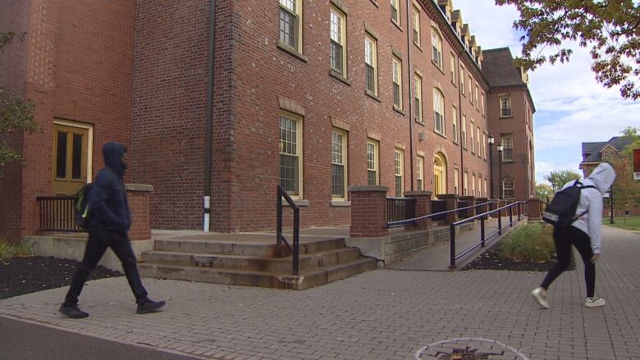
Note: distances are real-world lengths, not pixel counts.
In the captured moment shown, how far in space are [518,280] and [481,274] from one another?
0.76 m

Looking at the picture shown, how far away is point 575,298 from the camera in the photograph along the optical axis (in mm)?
6375

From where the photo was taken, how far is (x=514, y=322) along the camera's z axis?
16.9 ft

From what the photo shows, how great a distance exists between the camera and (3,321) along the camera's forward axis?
5.36 m

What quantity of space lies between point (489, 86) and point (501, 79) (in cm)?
154

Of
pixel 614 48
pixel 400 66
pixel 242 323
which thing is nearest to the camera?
pixel 242 323

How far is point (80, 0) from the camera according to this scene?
1052cm

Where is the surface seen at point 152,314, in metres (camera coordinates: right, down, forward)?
(-1.91, 1.53, 5.63)

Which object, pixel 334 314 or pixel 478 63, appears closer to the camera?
pixel 334 314

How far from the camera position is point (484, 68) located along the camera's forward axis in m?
43.6

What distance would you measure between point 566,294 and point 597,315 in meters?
1.20

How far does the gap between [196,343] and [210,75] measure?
6.95m

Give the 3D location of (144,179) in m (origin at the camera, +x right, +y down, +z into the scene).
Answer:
(-3.91, -0.02, 11.06)

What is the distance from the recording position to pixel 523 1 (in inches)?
439

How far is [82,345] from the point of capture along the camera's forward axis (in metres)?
4.51

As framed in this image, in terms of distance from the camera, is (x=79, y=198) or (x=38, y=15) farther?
(x=38, y=15)

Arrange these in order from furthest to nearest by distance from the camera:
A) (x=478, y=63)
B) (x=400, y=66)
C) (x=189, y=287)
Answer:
(x=478, y=63), (x=400, y=66), (x=189, y=287)

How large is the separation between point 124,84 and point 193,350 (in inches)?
340

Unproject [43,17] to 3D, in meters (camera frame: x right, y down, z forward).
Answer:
(-5.43, -3.19, 9.72)

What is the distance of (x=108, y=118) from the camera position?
1099 cm

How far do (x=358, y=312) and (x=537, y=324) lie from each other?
191 centimetres

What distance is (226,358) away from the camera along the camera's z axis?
13.6ft
